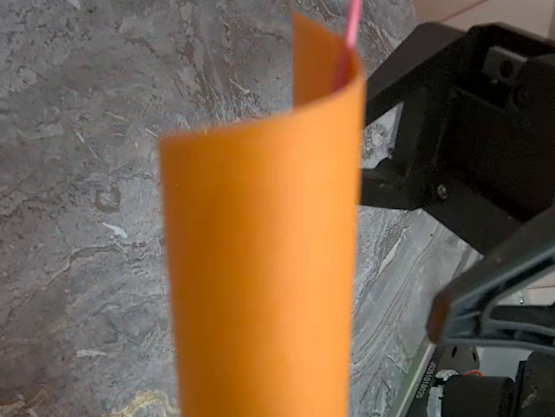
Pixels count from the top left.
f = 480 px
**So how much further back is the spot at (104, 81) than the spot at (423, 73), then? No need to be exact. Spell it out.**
Fifty-five millimetres

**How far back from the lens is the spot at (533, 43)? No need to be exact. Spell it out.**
One hundred seventy-eight millimetres

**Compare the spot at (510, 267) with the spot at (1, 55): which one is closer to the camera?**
The spot at (510, 267)

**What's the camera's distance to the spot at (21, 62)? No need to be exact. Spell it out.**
Two hundred nine millimetres

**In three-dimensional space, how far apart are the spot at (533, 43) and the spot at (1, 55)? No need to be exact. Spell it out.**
Two hundred one millimetres

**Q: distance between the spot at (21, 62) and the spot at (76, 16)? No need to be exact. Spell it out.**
Thirty-six millimetres

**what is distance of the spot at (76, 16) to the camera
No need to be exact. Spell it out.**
Two hundred thirty-one millimetres

